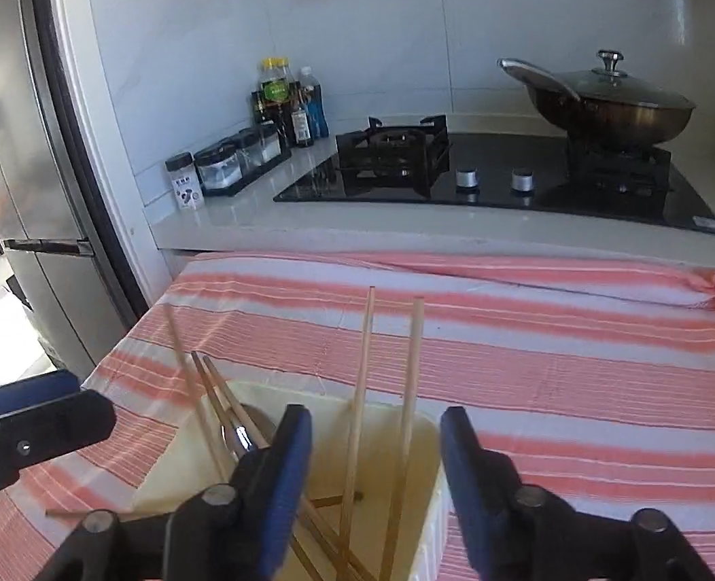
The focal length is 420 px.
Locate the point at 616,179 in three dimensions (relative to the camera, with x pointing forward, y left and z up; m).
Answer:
(0.584, -0.430, 0.190)

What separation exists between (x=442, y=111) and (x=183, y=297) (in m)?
0.77

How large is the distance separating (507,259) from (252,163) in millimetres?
617

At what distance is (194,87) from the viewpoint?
0.80m

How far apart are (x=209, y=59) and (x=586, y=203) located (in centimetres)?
83.9

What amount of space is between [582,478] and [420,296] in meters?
0.29

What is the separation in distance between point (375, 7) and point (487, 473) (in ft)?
3.59

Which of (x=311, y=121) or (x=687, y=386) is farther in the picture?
(x=311, y=121)

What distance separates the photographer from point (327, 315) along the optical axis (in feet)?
1.67

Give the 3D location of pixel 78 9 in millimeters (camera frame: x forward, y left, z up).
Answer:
(477, 488, 491)

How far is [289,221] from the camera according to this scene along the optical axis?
25.27 inches

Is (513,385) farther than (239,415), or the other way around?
(513,385)

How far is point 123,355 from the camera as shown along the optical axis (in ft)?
1.69

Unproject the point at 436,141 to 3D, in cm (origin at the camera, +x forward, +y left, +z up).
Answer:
(78.4, -15.4, 29.8)

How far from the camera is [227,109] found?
90.5cm

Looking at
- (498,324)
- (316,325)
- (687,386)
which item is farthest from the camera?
(316,325)

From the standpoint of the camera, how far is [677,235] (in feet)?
1.48

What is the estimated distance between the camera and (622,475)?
266mm

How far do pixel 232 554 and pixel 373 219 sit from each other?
0.55 m

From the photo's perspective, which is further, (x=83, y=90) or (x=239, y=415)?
(x=83, y=90)

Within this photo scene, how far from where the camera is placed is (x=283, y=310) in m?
0.53

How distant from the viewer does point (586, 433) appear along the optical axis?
30.9 cm

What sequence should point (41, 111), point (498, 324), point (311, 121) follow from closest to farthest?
point (498, 324) < point (41, 111) < point (311, 121)
